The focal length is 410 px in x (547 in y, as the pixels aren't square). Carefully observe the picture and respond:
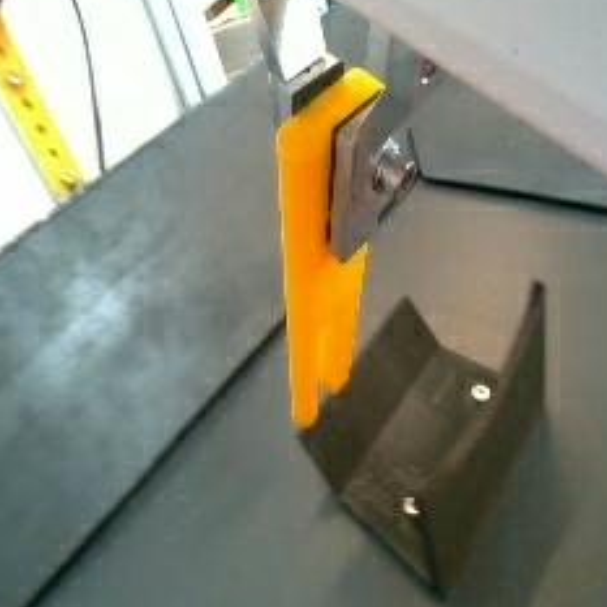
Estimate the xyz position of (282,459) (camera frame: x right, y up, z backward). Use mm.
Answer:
(-16, -89, -311)

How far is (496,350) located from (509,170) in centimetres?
17.6

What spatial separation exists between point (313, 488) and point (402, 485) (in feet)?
0.21

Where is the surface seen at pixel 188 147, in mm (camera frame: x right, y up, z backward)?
(-121, 124, -429)

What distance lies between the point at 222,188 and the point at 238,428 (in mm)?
189

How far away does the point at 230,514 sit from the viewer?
29.7 centimetres

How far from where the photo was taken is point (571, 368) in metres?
0.27

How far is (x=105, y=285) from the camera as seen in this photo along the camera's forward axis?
37.3 cm

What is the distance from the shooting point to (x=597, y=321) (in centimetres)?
28.6

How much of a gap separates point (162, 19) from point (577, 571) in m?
0.54

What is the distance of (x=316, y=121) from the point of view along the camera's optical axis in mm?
127

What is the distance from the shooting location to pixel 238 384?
0.38m

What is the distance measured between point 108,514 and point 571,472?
1.083ft

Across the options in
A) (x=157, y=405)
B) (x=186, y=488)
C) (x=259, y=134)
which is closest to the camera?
(x=186, y=488)

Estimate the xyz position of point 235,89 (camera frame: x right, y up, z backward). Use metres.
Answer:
(-0.077, 0.182, -0.460)

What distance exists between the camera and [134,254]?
1.268 feet

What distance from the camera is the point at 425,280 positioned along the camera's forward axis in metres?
0.38

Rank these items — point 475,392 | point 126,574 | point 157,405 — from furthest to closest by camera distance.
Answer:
point 157,405, point 126,574, point 475,392

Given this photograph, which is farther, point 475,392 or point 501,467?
point 475,392

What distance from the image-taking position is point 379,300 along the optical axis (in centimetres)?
38.3

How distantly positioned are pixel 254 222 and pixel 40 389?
222mm

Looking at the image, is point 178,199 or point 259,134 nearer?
point 178,199

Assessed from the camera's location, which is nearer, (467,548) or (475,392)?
(467,548)
